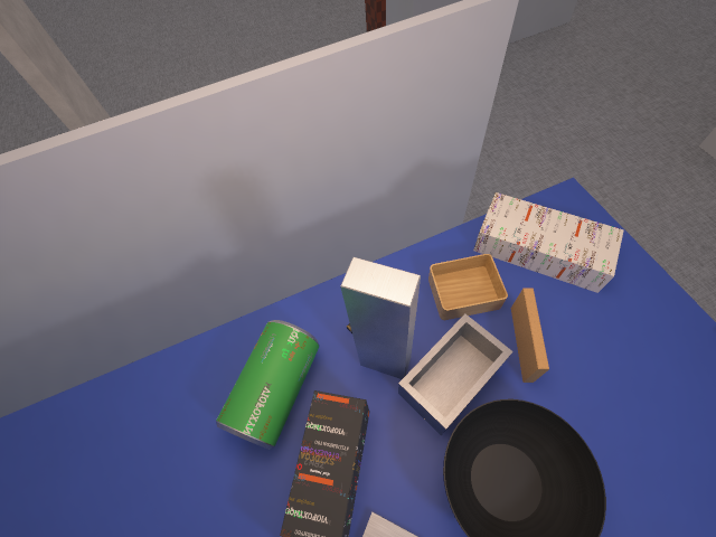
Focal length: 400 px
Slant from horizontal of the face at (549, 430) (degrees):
65°
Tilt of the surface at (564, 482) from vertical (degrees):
39°
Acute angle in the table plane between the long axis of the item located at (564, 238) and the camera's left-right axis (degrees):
26°
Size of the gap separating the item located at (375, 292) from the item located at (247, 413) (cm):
4.7cm
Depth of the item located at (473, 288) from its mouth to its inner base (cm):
2.9cm
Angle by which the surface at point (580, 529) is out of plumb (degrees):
22°
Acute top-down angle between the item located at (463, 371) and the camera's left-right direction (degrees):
44°
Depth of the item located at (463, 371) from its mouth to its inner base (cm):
4.1cm
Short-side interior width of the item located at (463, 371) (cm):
4.8cm
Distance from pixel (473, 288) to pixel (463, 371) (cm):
11.1cm
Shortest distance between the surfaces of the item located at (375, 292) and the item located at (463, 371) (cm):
0.5cm
